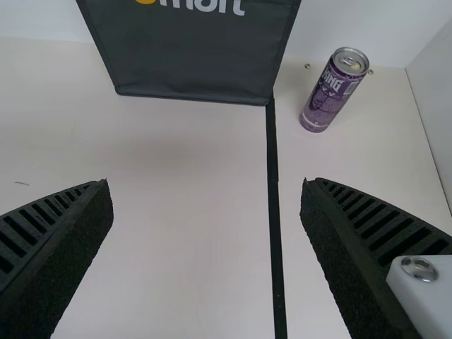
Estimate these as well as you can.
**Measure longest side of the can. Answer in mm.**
about 154 millimetres

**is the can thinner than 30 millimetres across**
no

